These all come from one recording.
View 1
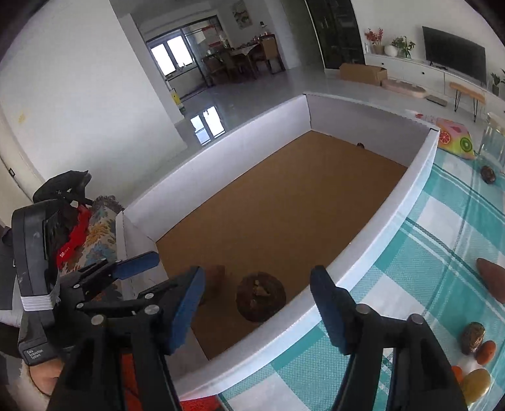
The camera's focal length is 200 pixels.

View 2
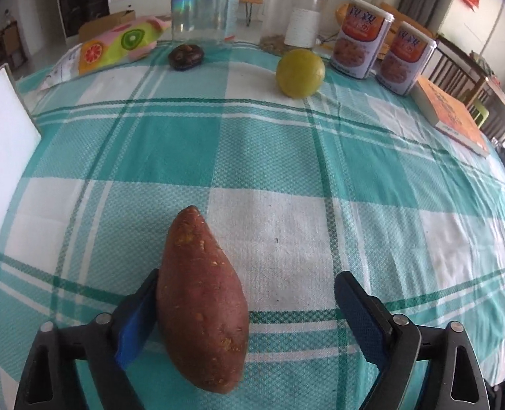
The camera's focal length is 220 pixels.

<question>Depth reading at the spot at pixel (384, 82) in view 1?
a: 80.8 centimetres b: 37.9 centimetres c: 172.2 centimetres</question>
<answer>c</answer>
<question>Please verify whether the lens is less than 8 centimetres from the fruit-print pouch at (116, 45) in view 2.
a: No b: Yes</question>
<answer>a</answer>
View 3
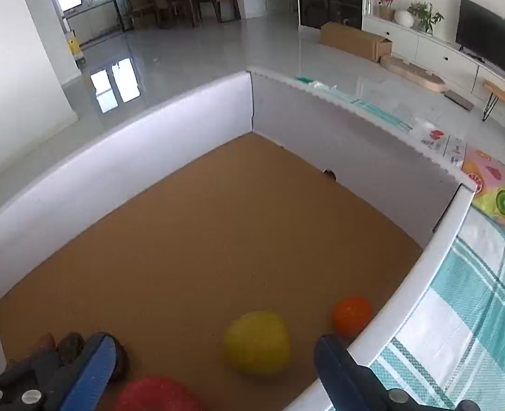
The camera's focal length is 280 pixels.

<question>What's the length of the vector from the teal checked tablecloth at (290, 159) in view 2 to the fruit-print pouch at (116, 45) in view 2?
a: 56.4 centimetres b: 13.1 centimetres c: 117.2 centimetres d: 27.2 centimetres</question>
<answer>d</answer>
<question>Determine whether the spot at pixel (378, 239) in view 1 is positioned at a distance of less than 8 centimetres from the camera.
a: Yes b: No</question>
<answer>b</answer>
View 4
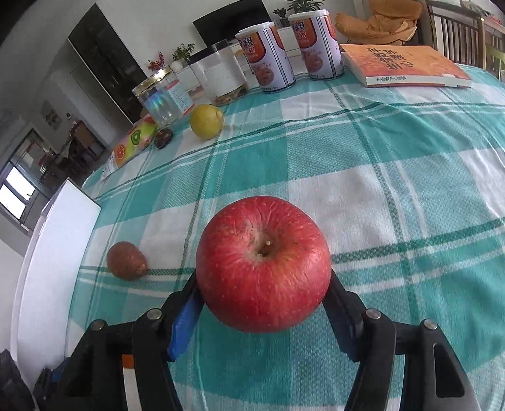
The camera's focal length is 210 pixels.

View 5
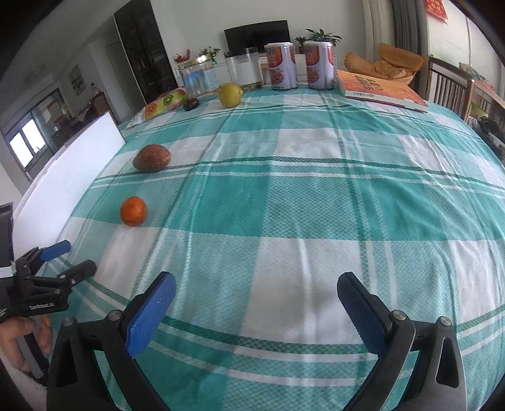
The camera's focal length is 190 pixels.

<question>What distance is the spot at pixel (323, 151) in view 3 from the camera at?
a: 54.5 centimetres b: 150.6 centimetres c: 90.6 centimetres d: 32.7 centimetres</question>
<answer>d</answer>
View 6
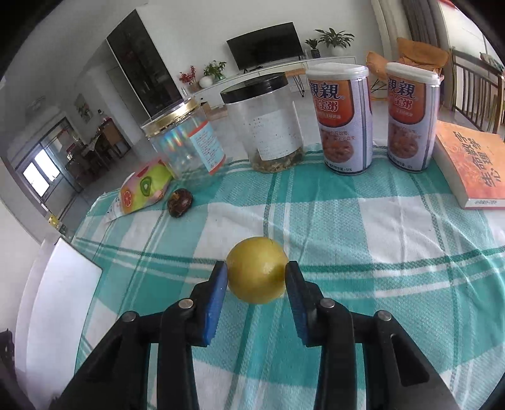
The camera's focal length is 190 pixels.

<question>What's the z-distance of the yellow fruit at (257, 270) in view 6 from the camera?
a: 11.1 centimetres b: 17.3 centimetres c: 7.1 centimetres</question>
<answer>a</answer>
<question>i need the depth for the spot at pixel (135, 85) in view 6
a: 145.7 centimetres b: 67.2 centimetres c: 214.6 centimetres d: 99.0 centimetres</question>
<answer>c</answer>
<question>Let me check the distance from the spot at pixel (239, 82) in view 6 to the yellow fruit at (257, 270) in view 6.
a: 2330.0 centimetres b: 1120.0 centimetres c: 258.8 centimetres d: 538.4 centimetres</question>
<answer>c</answer>
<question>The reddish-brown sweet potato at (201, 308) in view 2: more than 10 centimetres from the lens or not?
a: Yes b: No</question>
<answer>b</answer>
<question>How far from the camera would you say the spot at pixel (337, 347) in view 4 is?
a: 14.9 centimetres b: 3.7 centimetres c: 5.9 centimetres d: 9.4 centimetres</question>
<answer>d</answer>
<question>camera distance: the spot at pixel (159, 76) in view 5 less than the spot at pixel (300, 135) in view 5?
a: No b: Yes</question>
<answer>a</answer>
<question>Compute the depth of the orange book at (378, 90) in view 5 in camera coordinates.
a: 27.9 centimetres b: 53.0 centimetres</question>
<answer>a</answer>
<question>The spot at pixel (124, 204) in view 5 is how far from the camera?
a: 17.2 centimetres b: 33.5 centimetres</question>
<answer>a</answer>
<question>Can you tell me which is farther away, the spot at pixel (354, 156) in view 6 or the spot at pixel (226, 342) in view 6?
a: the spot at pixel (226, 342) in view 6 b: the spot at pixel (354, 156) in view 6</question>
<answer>b</answer>
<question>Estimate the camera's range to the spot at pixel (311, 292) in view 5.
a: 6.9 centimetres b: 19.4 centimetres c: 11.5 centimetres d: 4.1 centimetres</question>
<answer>c</answer>
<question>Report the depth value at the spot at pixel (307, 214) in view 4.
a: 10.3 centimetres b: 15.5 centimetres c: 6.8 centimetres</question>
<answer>b</answer>
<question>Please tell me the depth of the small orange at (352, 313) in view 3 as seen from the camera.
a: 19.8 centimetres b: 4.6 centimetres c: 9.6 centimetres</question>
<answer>a</answer>
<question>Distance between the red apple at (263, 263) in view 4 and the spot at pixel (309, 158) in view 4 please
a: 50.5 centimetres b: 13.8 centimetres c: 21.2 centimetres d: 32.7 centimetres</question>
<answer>b</answer>
